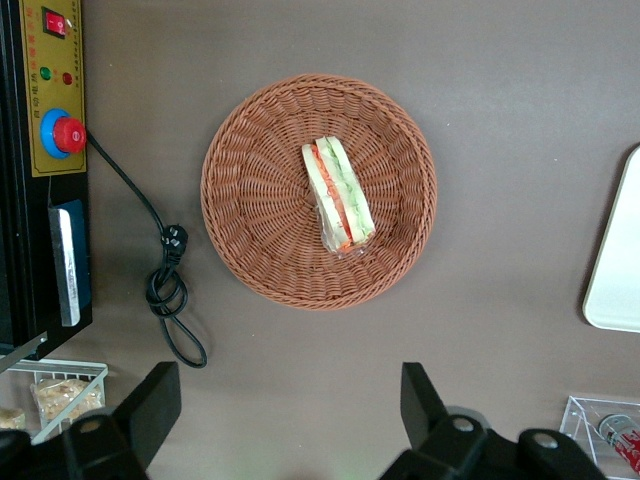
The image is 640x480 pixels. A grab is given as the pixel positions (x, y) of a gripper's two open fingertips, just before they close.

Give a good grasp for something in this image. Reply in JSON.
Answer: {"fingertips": [[147, 265], [186, 270]]}

